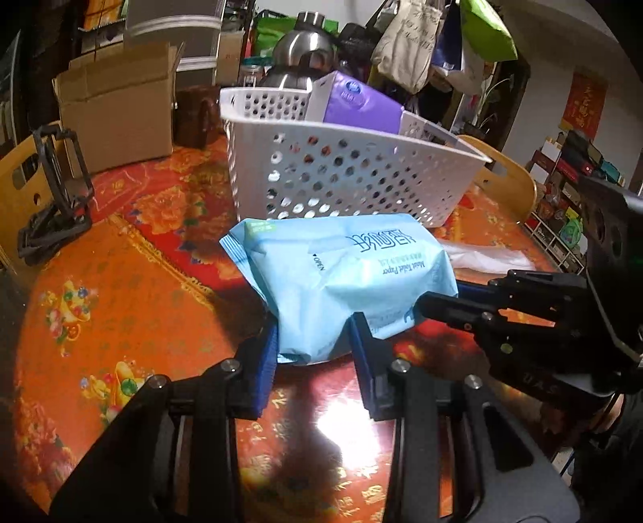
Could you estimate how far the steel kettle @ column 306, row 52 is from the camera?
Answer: 33.3 centimeters
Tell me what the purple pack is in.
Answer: The purple pack is in the white perforated basket.
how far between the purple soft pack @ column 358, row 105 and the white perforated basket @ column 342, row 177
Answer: 15.2 centimeters
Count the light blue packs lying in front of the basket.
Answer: There is one light blue pack.
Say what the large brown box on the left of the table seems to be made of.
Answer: Cardboard.
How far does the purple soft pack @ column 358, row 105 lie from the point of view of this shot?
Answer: 26.9 centimeters
